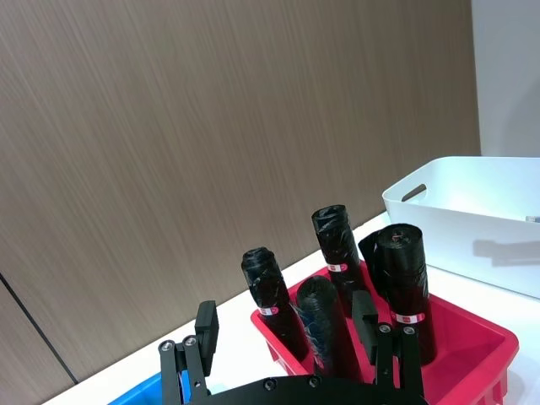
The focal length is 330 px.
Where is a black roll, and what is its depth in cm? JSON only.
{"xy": [317, 299], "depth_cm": 28.5}
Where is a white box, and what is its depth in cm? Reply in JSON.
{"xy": [475, 202], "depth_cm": 61.4}
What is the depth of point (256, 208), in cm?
60.9
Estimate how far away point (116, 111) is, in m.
0.479
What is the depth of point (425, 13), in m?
0.695
